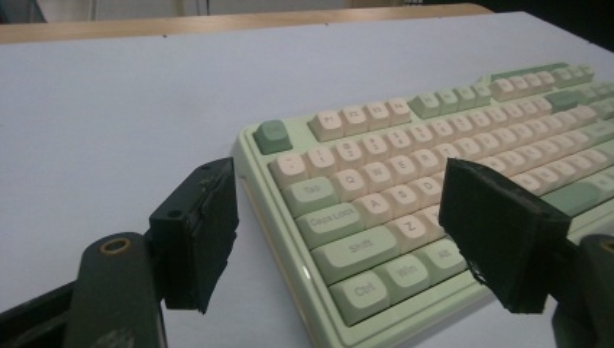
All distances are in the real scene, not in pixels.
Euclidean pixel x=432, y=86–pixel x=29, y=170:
14 inches
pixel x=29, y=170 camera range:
8 inches
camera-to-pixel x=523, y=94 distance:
11 inches
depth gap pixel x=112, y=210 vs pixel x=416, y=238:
1 inch
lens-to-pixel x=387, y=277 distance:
6 inches
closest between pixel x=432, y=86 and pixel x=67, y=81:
pixel x=67, y=81
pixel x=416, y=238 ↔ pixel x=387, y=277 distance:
1 inch
